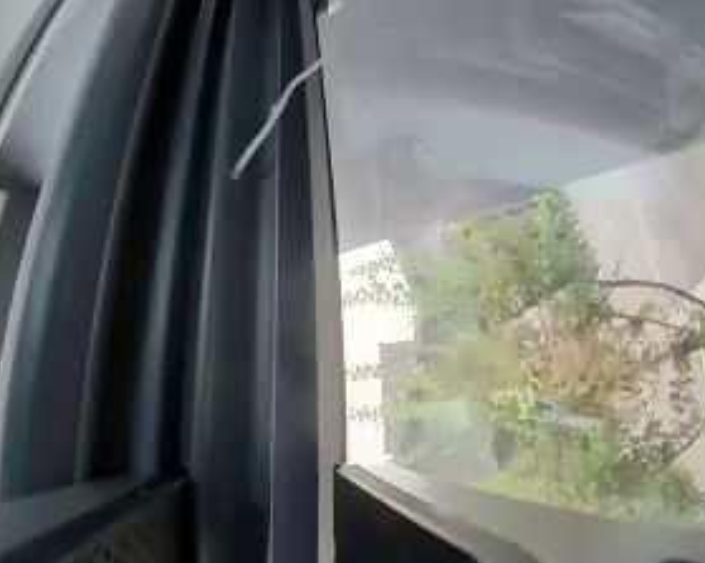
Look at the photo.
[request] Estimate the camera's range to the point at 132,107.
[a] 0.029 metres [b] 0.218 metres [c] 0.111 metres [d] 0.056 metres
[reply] c
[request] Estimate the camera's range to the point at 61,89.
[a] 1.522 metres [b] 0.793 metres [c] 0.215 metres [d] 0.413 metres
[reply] d
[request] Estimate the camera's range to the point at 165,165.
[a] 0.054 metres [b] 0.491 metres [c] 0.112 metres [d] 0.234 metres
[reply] c
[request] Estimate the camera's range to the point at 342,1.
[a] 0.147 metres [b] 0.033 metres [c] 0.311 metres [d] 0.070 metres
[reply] a
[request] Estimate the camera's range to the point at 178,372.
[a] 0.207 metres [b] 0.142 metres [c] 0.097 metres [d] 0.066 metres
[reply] c
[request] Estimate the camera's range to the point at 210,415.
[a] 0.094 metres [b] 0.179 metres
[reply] a
